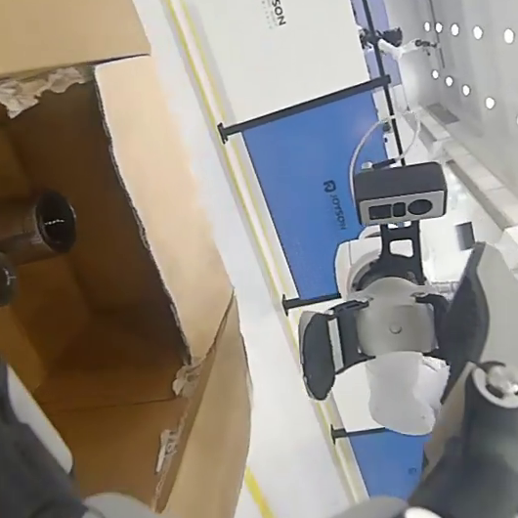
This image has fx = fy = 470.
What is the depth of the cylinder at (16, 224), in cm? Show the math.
Real size ≈ 4.8 cm
Endpoints: (11, 200), (25, 261)
Size in the image = sqrt((25 - 11)^2 + (261 - 200)^2) = 63 px
Depth = focal length * real size / size in the image = 470 * 4.8 / 63 = 35.8 cm
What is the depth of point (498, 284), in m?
0.11
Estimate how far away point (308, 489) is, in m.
3.13
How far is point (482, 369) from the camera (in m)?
0.08
